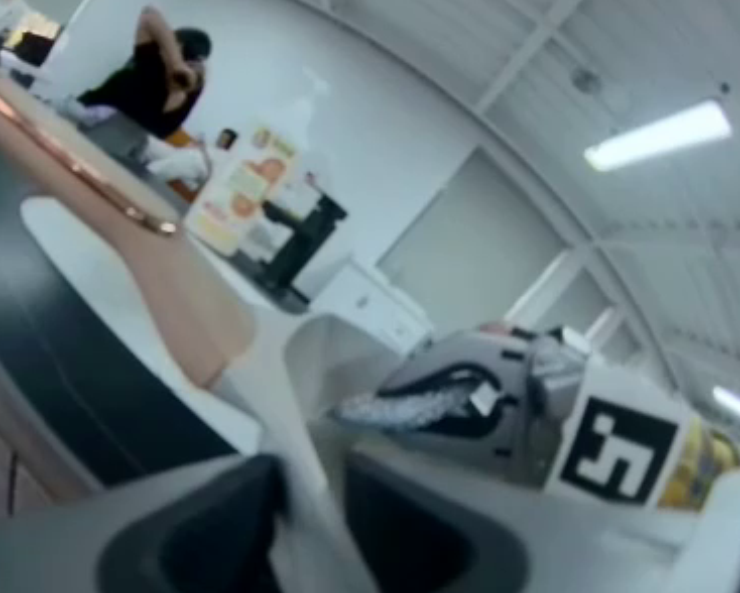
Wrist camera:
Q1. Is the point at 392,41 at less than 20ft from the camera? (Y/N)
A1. Y

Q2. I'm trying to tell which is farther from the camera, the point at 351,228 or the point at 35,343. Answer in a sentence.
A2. That's the point at 351,228.

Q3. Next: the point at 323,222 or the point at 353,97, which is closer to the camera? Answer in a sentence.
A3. The point at 323,222 is nearer the lens.

